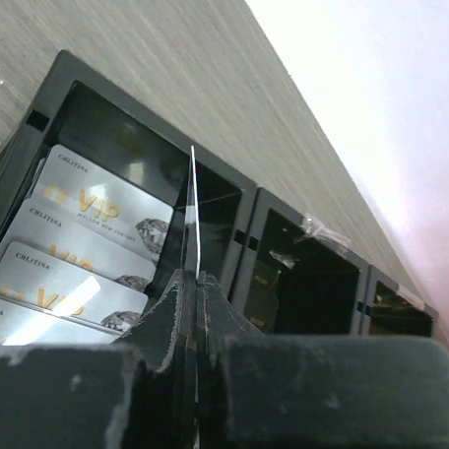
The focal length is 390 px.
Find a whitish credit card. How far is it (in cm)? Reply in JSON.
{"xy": [31, 276], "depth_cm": 20.0}
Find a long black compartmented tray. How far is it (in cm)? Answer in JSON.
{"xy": [79, 110], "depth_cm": 18.1}
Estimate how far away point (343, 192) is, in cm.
40.1
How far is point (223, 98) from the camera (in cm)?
31.0
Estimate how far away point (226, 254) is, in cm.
20.2
